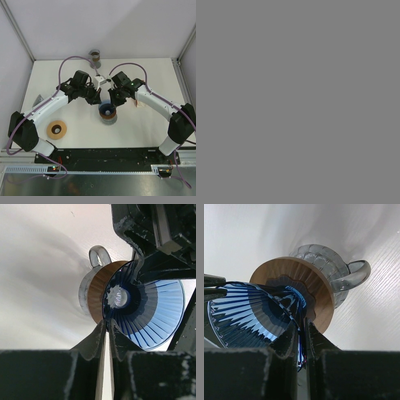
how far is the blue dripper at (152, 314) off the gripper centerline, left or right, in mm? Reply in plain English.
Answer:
Around 55 mm right.
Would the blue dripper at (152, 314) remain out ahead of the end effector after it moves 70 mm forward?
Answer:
no
